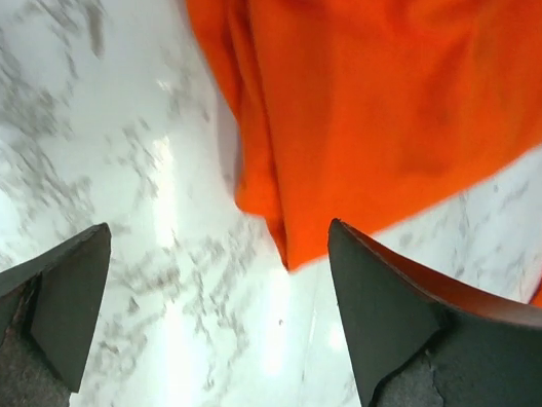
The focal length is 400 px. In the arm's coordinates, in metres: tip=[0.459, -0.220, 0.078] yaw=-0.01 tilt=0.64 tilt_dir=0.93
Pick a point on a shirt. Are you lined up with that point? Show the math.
Shirt: pixel (371, 68)
Where the gripper would land if lowered vertically: (167, 176)
Error right in the picture ≈ 0.093 m
Error up in the picture ≈ 0.052 m
Picture right, in the arm's axes = (cos(yaw), sin(yaw)) = (cos(-0.01), sin(-0.01)) = (1.000, -0.010)
Picture up, in the arm's axes = (-sin(yaw), cos(yaw)) = (0.010, 1.000)
Move = error right × picture right + error up × picture up = 0.093 × (1.000, -0.010) + 0.052 × (0.010, 1.000) = (0.094, 0.051) m
Goal = tip + move = (0.459, -0.220) + (0.094, 0.051) = (0.553, -0.169) m
Length of the move = √(0.094² + 0.051²) = 0.107 m
Lined up (within 0.02 m)? 0.107 ≥ 0.02, so no
